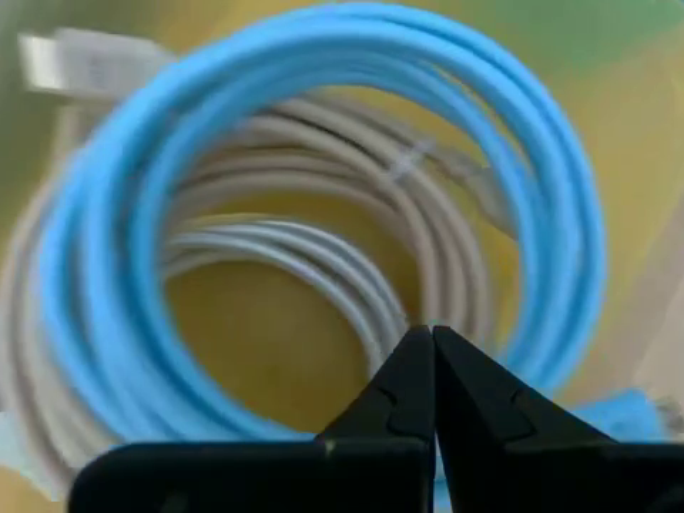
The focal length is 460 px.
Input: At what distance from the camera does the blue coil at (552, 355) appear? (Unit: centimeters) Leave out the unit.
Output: 12.9
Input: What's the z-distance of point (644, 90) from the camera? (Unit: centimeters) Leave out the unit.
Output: 19.8
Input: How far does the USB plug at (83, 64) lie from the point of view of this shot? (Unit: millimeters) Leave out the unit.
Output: 142
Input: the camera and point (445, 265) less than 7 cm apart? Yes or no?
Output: no
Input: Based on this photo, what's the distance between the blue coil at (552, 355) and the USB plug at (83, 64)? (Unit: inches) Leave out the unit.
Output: 6.4
